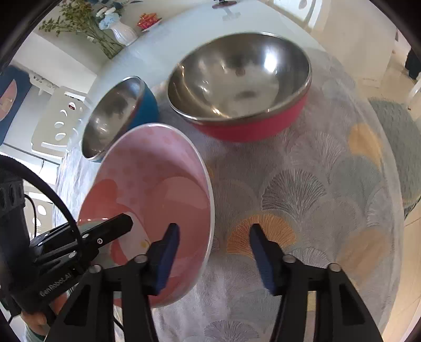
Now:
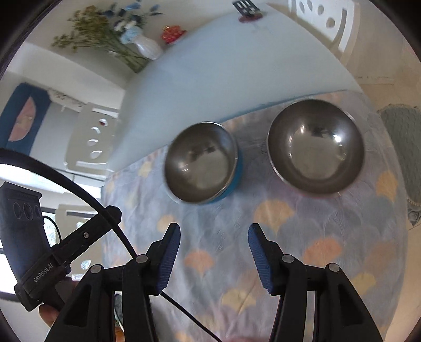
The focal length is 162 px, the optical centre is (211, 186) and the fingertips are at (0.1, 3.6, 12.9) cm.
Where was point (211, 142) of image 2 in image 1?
[128, 97]
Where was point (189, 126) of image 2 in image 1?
[113, 86]
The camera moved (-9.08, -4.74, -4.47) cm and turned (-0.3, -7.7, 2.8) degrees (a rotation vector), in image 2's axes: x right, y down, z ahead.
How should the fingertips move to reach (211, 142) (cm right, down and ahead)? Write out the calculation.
Same point in image 1: (128, 97)
Lens distortion: too large to triangulate
Estimated depth ≈ 23.2 cm
Right of the camera ≈ 0.0 cm
Down from the camera ≈ -6.5 cm
Offset = (right, down, depth) - fingertips = (0.0, -6.5, 23.2) - (0.1, 3.6, 12.9) = (-0.1, -10.1, 10.3) cm
Between the fingers? no
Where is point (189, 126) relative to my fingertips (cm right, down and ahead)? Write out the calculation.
Same point in image 1: (113, 86)
Lens distortion: too large to triangulate
Estimated depth ≈ 23.0 cm
Right of the camera ≈ -3.3 cm
Down from the camera ≈ -8.9 cm
Offset = (right, down, depth) - fingertips = (-3.3, -8.9, 23.0) - (0.1, 3.6, 12.9) = (-3.4, -12.5, 10.1) cm
Between the fingers? no
